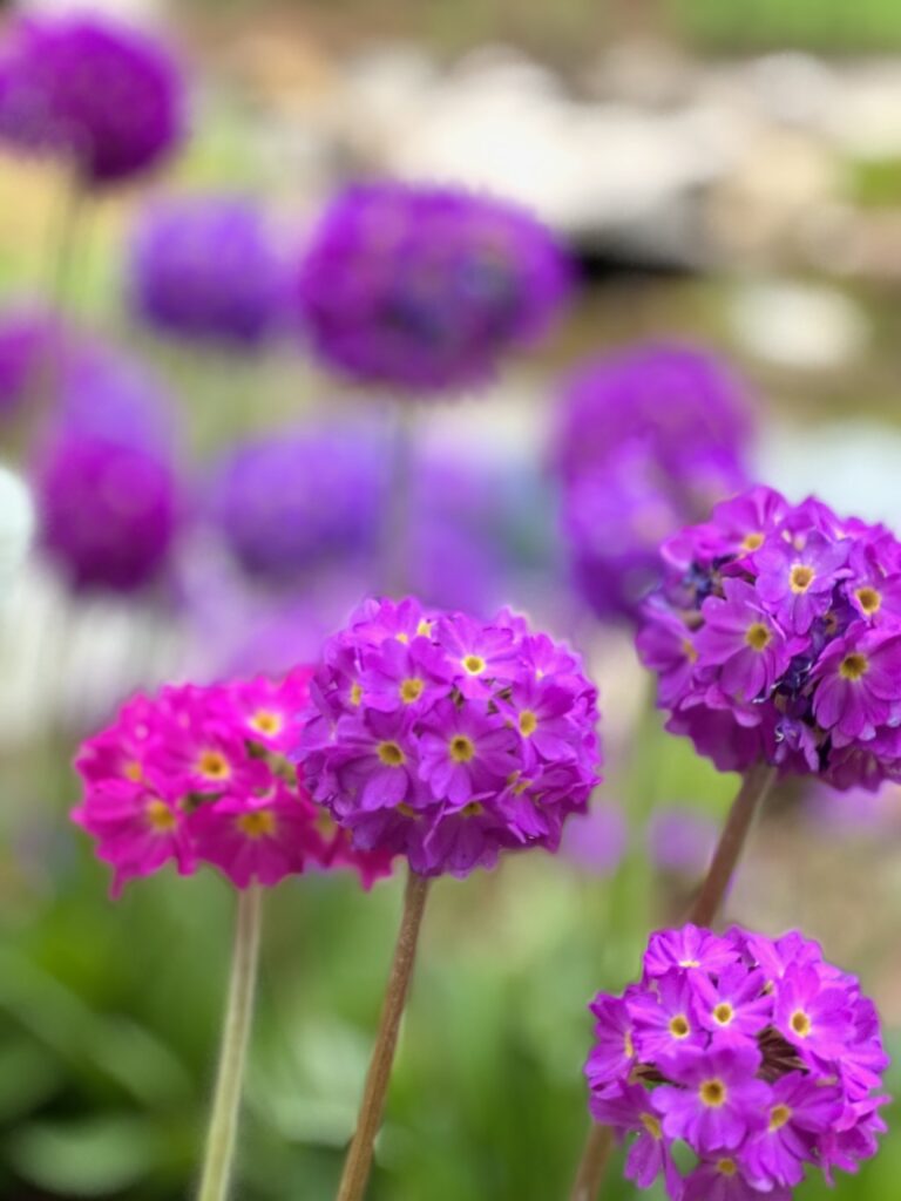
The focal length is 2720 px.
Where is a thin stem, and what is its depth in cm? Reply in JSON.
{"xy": [732, 842], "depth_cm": 50.0}
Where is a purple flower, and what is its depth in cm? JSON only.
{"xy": [447, 737], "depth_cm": 45.2}
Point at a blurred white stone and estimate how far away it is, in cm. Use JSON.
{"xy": [799, 324], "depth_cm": 236.4}
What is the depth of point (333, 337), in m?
0.911
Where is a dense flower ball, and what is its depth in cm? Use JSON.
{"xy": [209, 788], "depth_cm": 49.8}
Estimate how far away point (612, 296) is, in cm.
256.6
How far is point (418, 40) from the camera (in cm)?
244.5
